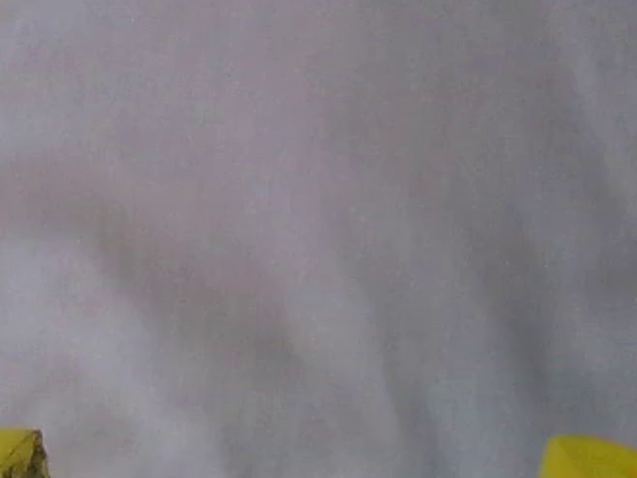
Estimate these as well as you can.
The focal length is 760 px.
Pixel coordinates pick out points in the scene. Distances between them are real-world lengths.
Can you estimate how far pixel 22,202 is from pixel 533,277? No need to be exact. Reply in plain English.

Roughly 0.14m.

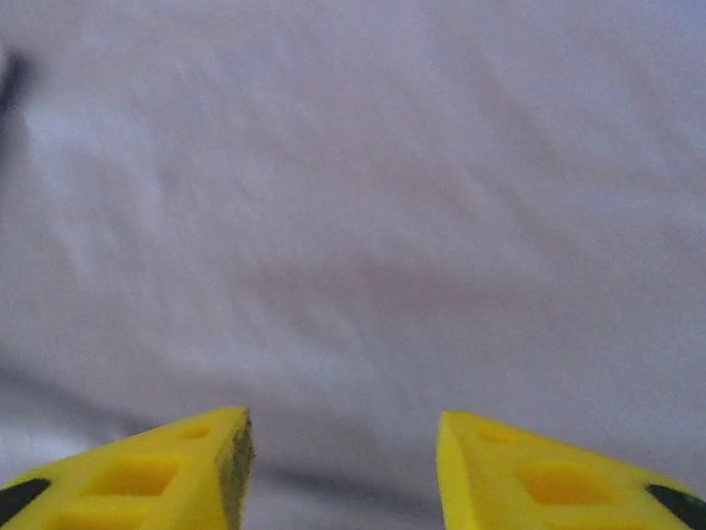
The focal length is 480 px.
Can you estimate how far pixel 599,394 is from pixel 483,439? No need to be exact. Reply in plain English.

Roughly 0.08m.

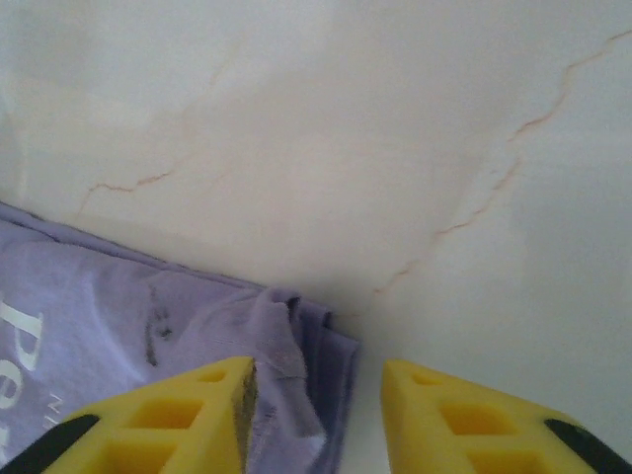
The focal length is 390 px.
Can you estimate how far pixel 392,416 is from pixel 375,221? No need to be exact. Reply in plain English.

Roughly 0.07m.

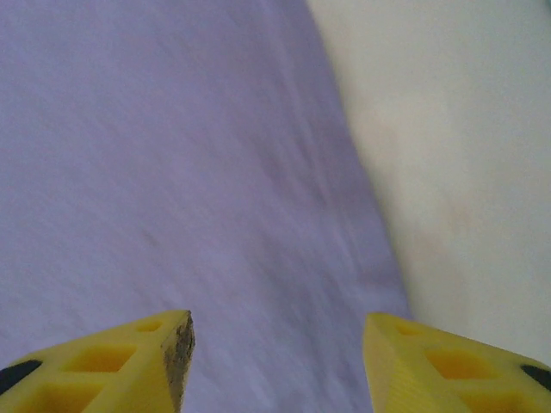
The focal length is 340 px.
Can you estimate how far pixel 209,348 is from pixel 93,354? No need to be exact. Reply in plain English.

Roughly 0.13m.

